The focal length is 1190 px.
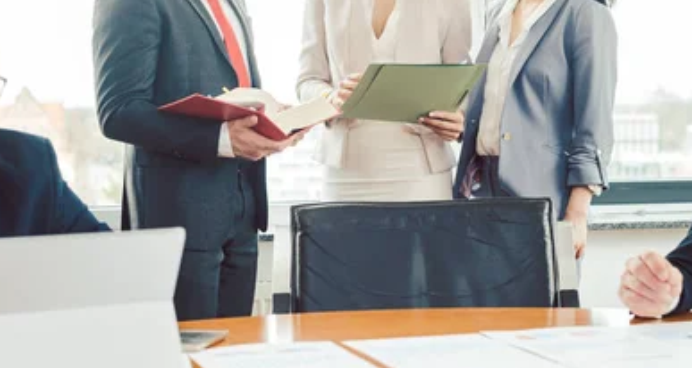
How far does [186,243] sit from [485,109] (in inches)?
35.2

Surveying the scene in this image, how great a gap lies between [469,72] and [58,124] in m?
1.75

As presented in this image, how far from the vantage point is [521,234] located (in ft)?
7.37

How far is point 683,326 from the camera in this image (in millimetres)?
1855

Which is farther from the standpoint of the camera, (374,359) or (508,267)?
(508,267)

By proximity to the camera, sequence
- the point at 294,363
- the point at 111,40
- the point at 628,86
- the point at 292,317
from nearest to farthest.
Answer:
the point at 294,363, the point at 292,317, the point at 111,40, the point at 628,86

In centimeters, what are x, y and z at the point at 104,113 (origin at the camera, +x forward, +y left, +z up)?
(275, 55, 16)

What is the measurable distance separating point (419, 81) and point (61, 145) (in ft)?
5.56

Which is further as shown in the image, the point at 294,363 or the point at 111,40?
the point at 111,40

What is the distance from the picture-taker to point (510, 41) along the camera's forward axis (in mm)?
3176

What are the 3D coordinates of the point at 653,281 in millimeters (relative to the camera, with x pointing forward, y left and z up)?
(1922, -504, -160)

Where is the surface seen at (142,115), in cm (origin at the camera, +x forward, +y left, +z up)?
(268, 45, 15)

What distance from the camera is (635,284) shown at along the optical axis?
1.94 m

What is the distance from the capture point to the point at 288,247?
2.22m

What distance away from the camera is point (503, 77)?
10.3 feet

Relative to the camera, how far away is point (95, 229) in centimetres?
215

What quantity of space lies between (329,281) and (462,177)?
42.4 inches

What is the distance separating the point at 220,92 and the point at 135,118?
0.82 feet

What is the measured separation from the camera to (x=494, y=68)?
3.17m

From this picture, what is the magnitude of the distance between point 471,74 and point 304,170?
140 cm

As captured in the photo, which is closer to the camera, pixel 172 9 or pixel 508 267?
pixel 508 267

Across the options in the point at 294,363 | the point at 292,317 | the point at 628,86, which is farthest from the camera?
the point at 628,86

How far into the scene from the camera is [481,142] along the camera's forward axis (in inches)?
124
